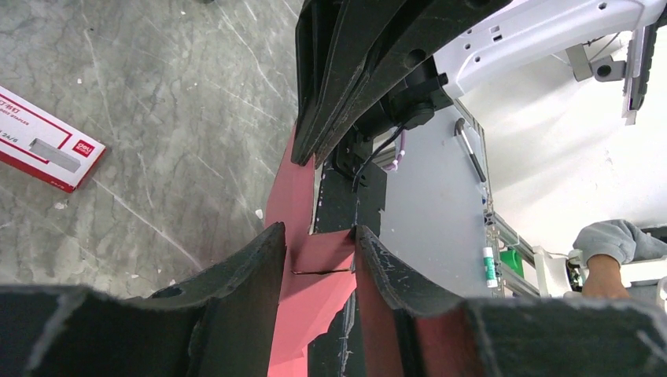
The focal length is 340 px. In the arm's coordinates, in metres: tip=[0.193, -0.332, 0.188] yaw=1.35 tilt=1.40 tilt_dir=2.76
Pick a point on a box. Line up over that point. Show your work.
Box: pixel (47, 148)
Where the gripper would land: (297, 237)
Error right in the picture ≈ -0.100 m
Error up in the picture ≈ 0.069 m
Picture right, in the arm's axes = (cos(yaw), sin(yaw)) = (cos(1.35), sin(1.35)) = (0.219, 0.976)
Picture up, in the arm's axes = (-sin(yaw), cos(yaw)) = (-0.976, 0.219)
Move = error right · picture right + error up · picture up = -0.100 · (0.219, 0.976) + 0.069 · (-0.976, 0.219) = (-0.089, -0.082) m
New position = tip + move = (0.193, -0.332) + (-0.089, -0.082) = (0.104, -0.414) m
Length of the move = √((-0.089)² + (-0.082)²) = 0.121 m
Lined up before moving (within 0.02 m)? 0.121 ≥ 0.02, so no
